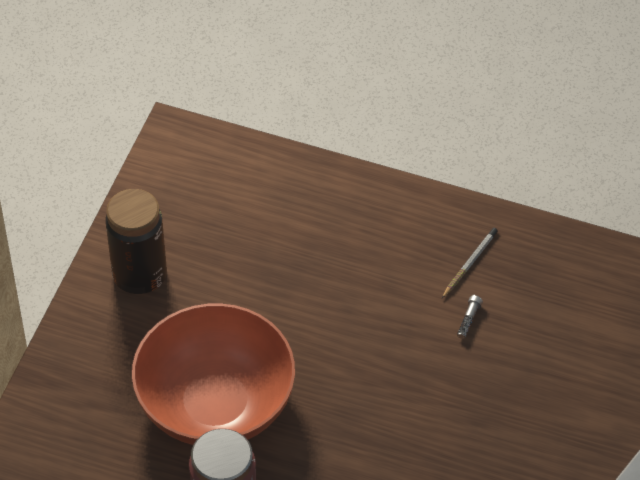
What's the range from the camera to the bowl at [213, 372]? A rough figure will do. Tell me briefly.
2.5 meters from the camera.

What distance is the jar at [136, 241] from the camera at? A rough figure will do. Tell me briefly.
Looks like 2.5 meters.

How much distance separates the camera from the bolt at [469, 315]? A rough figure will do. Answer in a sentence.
The camera is 2.5 meters from the bolt at [469, 315].

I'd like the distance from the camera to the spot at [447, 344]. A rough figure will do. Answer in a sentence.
It's roughly 2.5 meters from the lens.

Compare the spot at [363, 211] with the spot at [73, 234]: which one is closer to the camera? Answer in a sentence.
It's the spot at [363, 211].

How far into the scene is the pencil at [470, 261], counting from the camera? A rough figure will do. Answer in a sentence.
I'd say 2.6 meters.

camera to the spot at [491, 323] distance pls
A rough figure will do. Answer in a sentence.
I'd estimate 2.5 meters.

